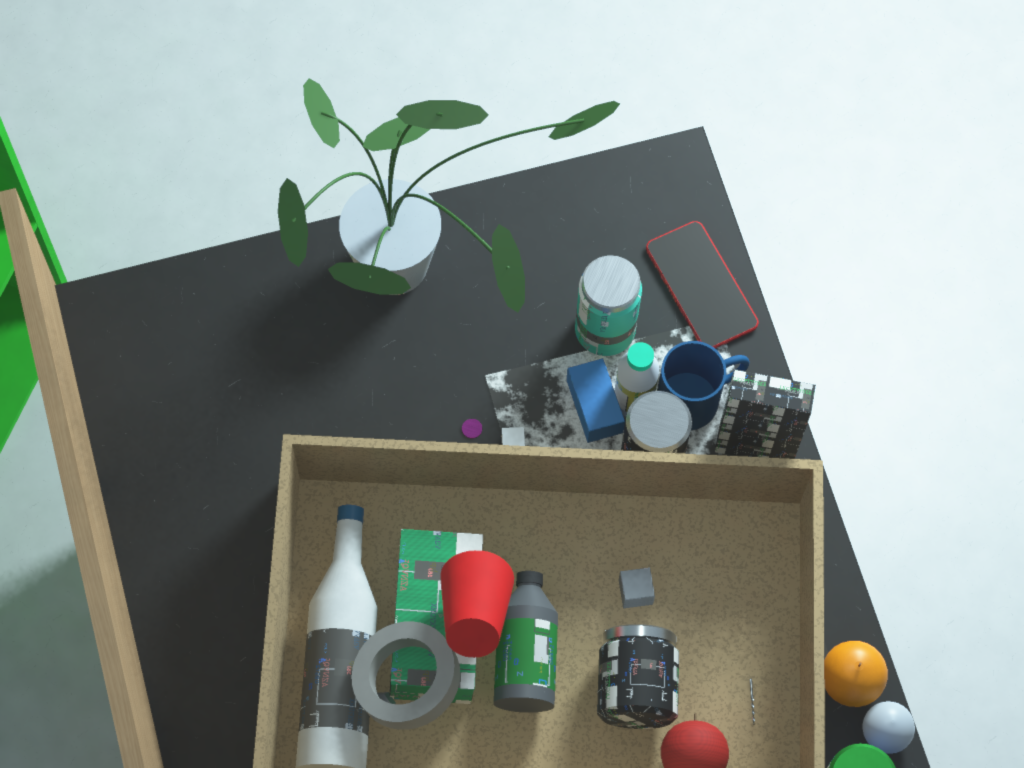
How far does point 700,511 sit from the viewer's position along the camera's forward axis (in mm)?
2606

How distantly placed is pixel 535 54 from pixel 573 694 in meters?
1.576

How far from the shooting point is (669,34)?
12.571 ft

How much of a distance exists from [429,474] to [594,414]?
204 mm

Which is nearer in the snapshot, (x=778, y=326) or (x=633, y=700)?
(x=633, y=700)

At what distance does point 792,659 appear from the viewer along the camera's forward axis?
2541mm

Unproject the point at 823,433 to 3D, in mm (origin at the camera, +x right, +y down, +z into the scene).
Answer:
(491, 78, 3562)

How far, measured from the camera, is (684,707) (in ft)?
8.263

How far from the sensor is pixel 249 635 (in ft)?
8.356

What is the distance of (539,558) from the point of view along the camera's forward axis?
8.471 feet

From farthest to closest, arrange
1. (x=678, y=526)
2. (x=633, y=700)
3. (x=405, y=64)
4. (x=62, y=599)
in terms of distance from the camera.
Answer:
(x=405, y=64) > (x=62, y=599) > (x=678, y=526) > (x=633, y=700)

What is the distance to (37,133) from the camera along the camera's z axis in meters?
3.746

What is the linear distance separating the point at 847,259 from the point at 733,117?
0.315 m

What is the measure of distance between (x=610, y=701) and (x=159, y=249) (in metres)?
1.509

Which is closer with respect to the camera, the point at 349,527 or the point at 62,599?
the point at 349,527

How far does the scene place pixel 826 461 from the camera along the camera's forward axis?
3.544 metres

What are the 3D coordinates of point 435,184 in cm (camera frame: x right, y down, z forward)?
(-12.6, -32.8, 371.9)
